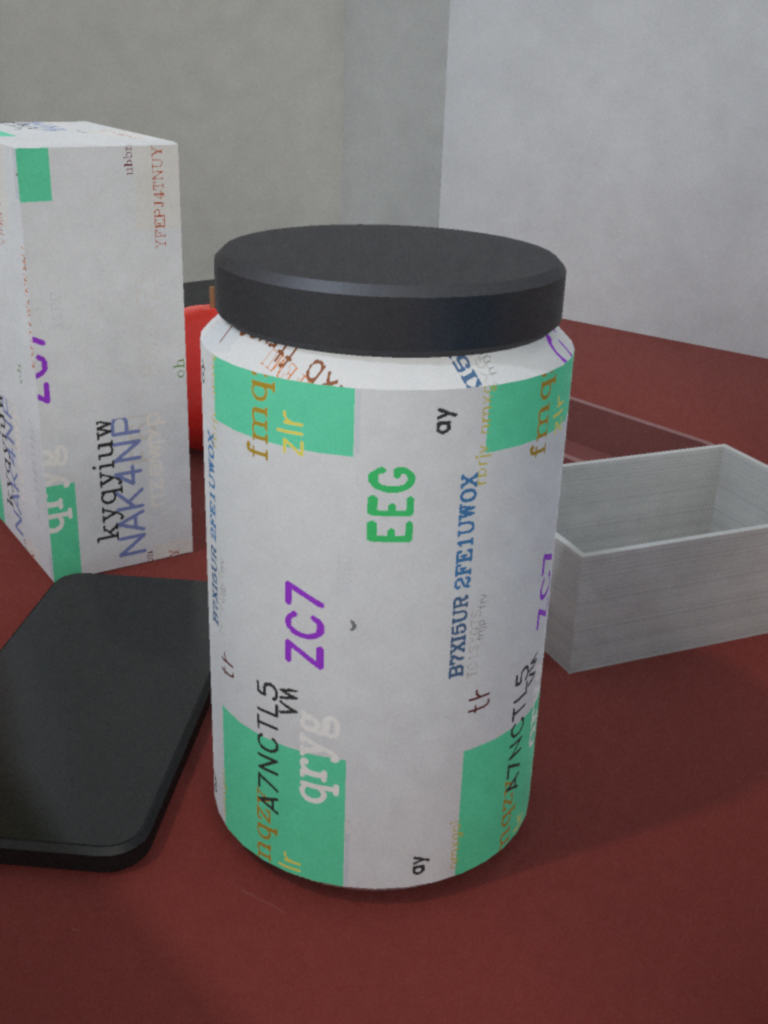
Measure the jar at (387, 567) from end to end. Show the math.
True span ≈ 16.6 cm
Edge pixels: (387, 225), (387, 889)
Span in pixels = 889 − 225 = 664 px
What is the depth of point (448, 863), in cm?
28.0
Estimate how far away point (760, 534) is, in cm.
39.7
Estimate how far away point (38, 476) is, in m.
0.424
